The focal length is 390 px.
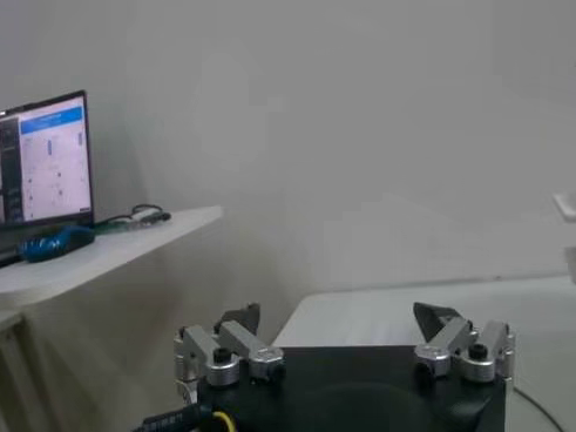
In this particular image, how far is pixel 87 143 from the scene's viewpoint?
0.732 m

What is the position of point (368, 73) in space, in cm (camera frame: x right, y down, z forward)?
(13.6, -23.7, 63.4)

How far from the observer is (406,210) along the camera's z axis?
66.1 cm

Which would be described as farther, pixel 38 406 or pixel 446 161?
pixel 38 406

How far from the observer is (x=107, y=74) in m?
0.818

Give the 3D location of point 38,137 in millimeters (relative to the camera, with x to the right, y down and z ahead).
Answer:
(-479, -150, 777)

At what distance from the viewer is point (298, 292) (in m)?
0.770

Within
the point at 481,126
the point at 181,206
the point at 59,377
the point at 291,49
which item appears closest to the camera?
the point at 481,126

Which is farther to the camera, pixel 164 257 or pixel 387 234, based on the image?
pixel 164 257

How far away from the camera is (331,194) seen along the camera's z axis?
2.305 feet

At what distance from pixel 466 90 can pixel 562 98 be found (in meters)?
0.138

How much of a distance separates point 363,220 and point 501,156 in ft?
0.821

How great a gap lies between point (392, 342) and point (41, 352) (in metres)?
1.001

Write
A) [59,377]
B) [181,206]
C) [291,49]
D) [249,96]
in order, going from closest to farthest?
[291,49] < [249,96] < [181,206] < [59,377]

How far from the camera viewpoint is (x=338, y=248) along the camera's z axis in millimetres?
720

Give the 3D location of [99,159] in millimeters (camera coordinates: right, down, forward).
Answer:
(-410, -124, 874)

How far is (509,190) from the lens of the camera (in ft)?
1.951

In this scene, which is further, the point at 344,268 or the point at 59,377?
the point at 59,377

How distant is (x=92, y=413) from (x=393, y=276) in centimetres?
91.1

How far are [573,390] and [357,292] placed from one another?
379 mm

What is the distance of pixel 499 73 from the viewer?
565 millimetres

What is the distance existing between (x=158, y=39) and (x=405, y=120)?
1.621ft

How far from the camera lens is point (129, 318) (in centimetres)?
94.3
